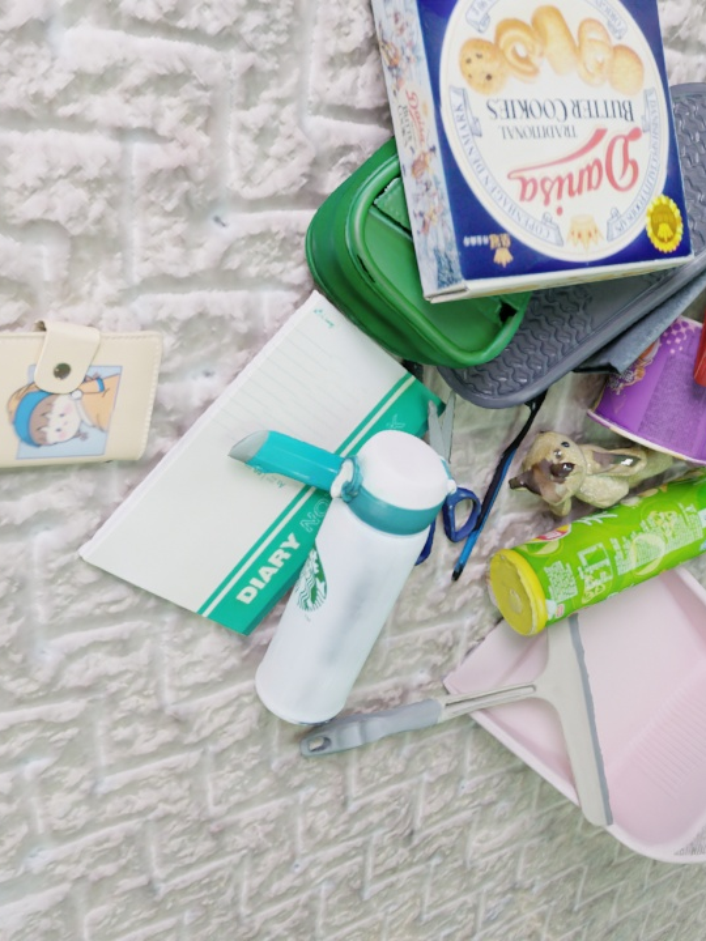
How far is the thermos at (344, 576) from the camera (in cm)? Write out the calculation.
Edges: (305, 442), (305, 724)
Actual size across the view: about 18.5 cm
Apparent size = 724 - 442 = 282 px
Focal length: about 1200 px
Distance from the camera = focal length * actual size / apparent size = 1200 * 18.5 / 282 = 78.7 cm
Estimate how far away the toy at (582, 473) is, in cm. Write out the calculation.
Edges: (528, 446), (666, 470)
Actual size across the view: about 11.1 cm
Apparent size = sqrt((666 - 528)^2 + (470 - 446)^2) = 140 px
Distance from the camera = focal length * actual size / apparent size = 1200 * 11.1 / 140 = 95.1 cm
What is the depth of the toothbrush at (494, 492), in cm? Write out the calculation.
Edges: (545, 390), (453, 581)
Actual size across the view: about 16.1 cm
Apparent size = sqrt((545 - 453)^2 + (581 - 390)^2) = 212 px
Distance from the camera = focal length * actual size / apparent size = 1200 * 16.1 / 212 = 91.1 cm
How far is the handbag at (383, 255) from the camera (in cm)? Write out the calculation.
Edges: (338, 186), (490, 360)
Actual size across the view: about 13.4 cm
Apparent size = sqrt((490 - 338)^2 + (360 - 186)^2) = 231 px
Distance from the camera = focal length * actual size / apparent size = 1200 * 13.4 / 231 = 69.6 cm
